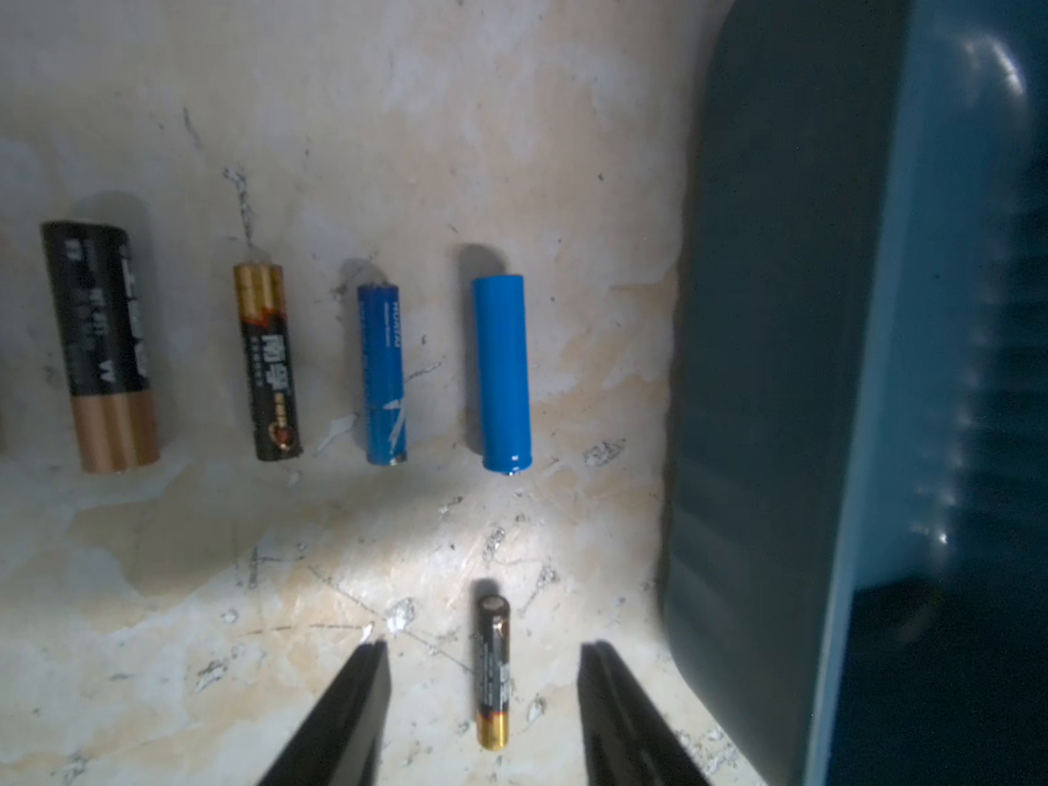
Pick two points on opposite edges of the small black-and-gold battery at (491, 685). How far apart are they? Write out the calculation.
Real size: about 4.6 cm
Opposite edges: (491, 591), (491, 749)
Apparent size = 749 - 591 = 158 px
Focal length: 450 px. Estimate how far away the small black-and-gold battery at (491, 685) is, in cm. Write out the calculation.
Depth = focal length * real size / apparent size = 450 * 4.6 / 158 = 13.1 cm
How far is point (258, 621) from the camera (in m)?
0.122
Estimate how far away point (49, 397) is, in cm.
10.2
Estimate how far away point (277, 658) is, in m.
0.124
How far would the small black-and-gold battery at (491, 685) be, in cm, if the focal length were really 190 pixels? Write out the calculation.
Depth = focal length * real size / apparent size = 190 * 4.6 / 158 = 5.5 cm
